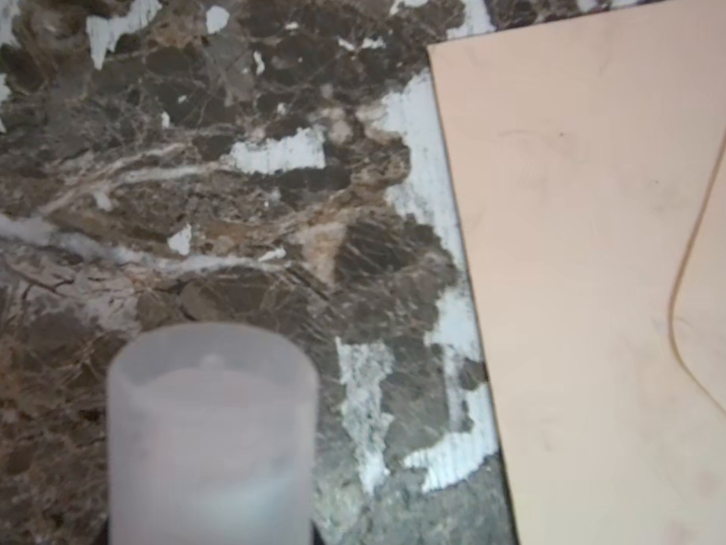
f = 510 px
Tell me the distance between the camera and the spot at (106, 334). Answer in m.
0.109 m

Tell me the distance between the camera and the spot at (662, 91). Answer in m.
0.163 m

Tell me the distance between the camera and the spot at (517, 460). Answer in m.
0.151 m

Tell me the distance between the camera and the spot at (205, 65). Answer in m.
0.115 m

